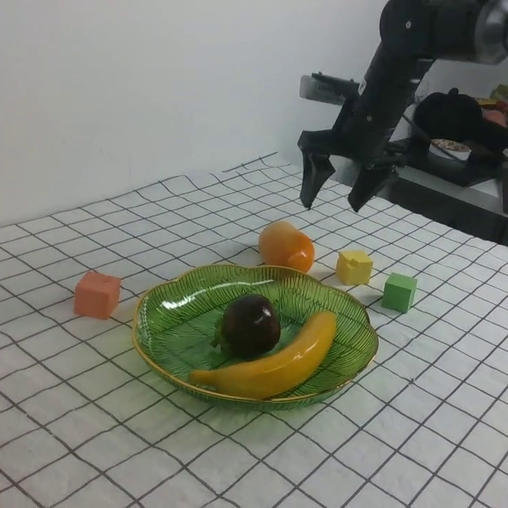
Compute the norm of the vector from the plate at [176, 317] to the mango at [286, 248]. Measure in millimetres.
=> 177
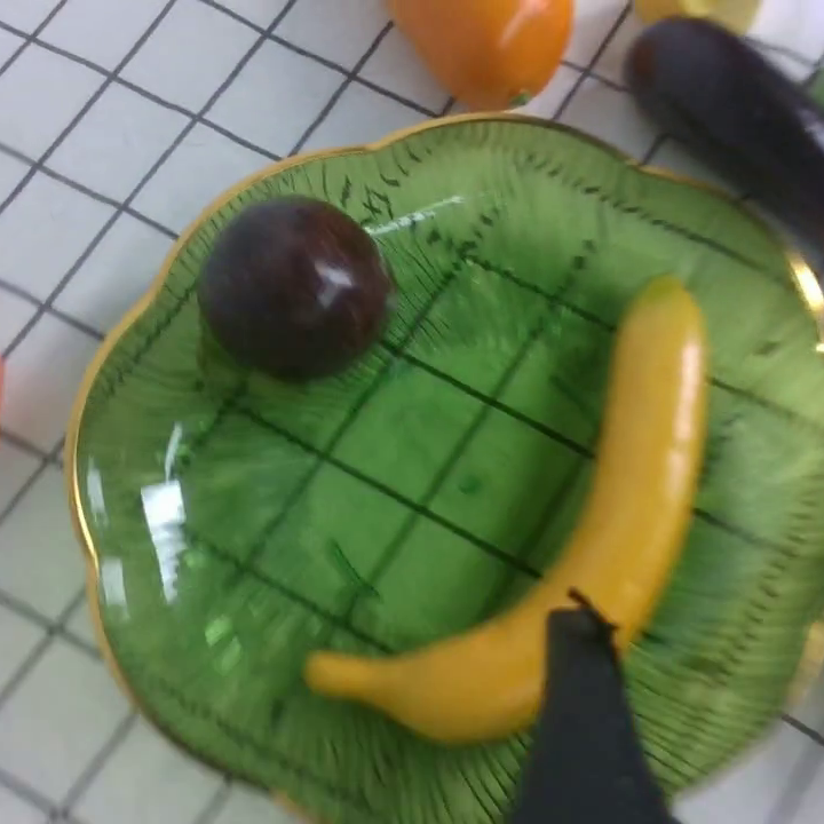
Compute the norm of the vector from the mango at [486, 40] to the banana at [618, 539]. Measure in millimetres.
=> 174
